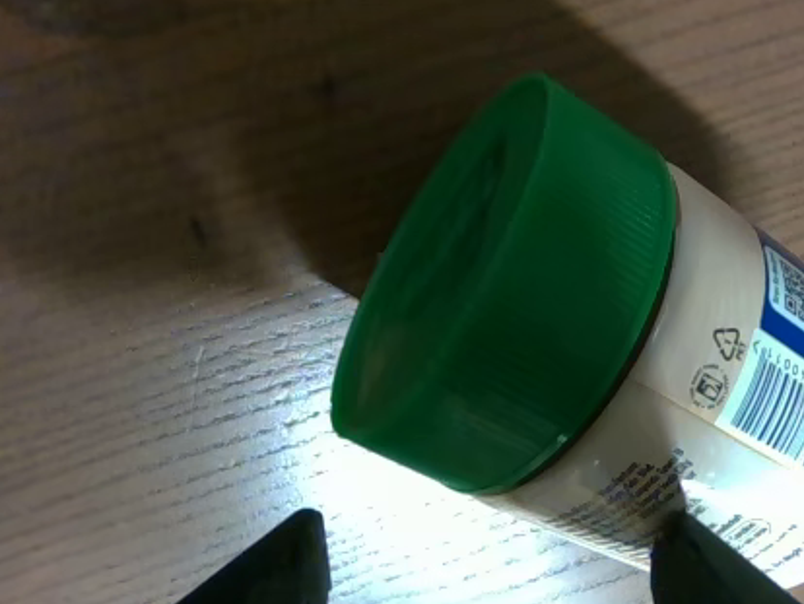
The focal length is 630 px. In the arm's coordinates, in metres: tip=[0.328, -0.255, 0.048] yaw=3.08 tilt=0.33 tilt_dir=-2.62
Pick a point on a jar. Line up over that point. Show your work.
Jar: pixel (612, 368)
Going straight down, the gripper lands at: (415, 405)
Gap right in the image ≈ 0.014 m
Gap up in the image ≈ 0.031 m
Image right, in the arm's axes = (cos(yaw), sin(yaw)) = (cos(3.08), sin(3.08)) = (-0.998, 0.062)
Image up, in the arm's axes = (-sin(yaw), cos(yaw)) = (-0.062, -0.998)
Move = gap right × image right + gap up × image up = 0.014 × (-0.998, 0.062) + 0.031 × (-0.062, -0.998) = (-0.016, -0.030) m
Goal = tip + move = (0.328, -0.255) + (-0.016, -0.030) = (0.312, -0.285) m
Length of the move = √((-0.016)² + (-0.030)²) = 0.034 m
Lined up already (within 0.02 m)? 0.034 ≥ 0.02, so no
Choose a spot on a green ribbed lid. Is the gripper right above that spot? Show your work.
Green ribbed lid: pixel (505, 311)
Going straight down, the gripper lands at: (415, 405)
Gap right in the image ≈ 0.001 m
Gap up in the image ≈ 0.039 m
Image right, in the arm's axes = (cos(yaw), sin(yaw)) = (cos(3.08), sin(3.08)) = (-0.998, 0.062)
Image up, in the arm's axes = (-sin(yaw), cos(yaw)) = (-0.062, -0.998)
Move = gap right × image right + gap up × image up = 0.001 × (-0.998, 0.062) + 0.039 × (-0.062, -0.998) = (-0.003, -0.039) m
Goal = tip + move = (0.328, -0.255) + (-0.003, -0.039) = (0.325, -0.294) m
Length of the move = √((-0.003)² + (-0.039)²) = 0.039 m
Lined up (within 0.02 m)? 0.039 ≥ 0.02, so no
